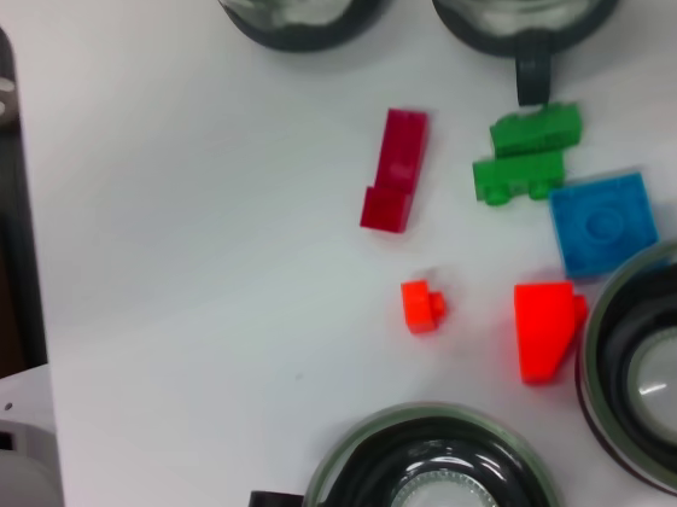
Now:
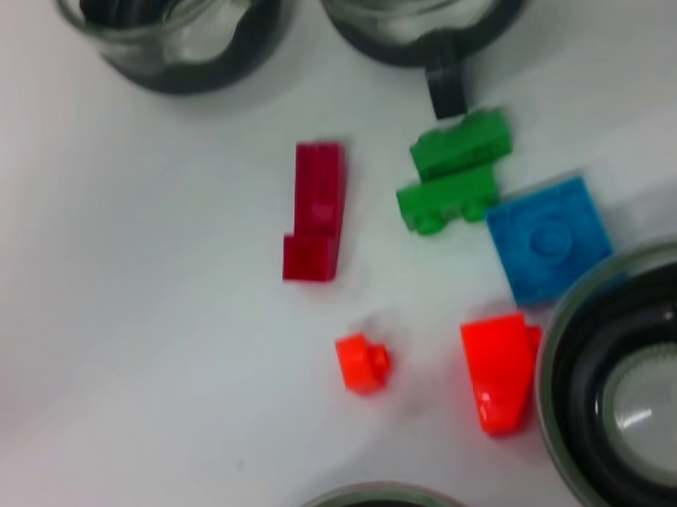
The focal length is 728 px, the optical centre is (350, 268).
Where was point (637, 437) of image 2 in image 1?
[654, 401]
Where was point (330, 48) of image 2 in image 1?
[427, 28]
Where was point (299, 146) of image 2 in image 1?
[390, 112]
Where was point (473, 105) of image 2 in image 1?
[553, 97]
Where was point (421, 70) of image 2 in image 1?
[512, 61]
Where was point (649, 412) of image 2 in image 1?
[665, 383]
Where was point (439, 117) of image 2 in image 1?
[521, 104]
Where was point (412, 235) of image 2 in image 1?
[480, 203]
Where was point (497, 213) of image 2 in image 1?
[561, 194]
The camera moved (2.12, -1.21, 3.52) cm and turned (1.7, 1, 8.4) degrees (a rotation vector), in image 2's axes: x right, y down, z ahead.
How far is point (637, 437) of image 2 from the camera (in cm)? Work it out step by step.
In image 1: (654, 401)
Lens distortion: small
Corrected for the turn = (654, 401) rotated by (-1.7, -1, -8.4) degrees = (658, 377)
Parallax in y = 377 - 437 = -60 px
Pixels from centre = 377 - 268 = 109 px
Depth = (focal length * move down - pixels from centre * move ahead) / parallax = (728 * (-1.21) - 109 * 3.52) / (-60) = (-880.88 - 383.68) / (-60) = -1264.56 / (-60) = 21.1 cm
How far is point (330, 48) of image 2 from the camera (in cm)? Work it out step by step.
In image 1: (427, 28)
Lens distortion: small
Corrected for the turn = (427, 28) rotated by (-1.7, -1, -8.4) degrees = (380, 44)
Parallax in x = 380 - 330 = 50 px
Pixels from centre = 380 - 350 = 30 px
Depth = (focal length * move right - pixels from centre * move ahead) / parallax = (728 * 2.12 - 30 * 3.52) / 50 = (1543.36 - 105.6) / 50 = 1437.76 / 50 = 28.8 cm
